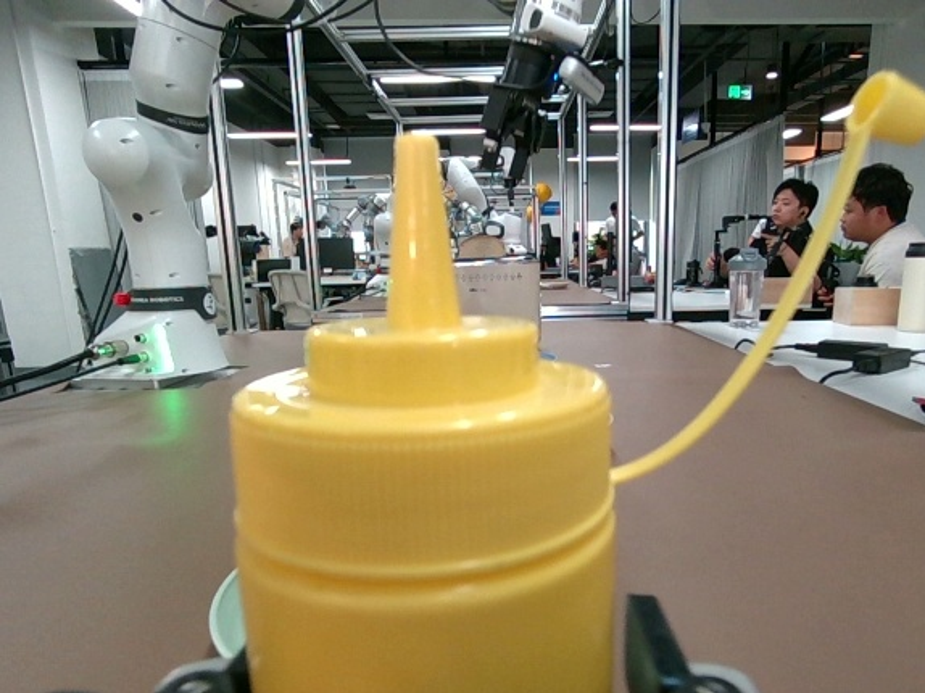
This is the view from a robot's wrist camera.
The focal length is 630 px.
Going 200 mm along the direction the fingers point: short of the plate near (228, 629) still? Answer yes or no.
No

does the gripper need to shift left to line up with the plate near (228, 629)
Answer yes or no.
Yes

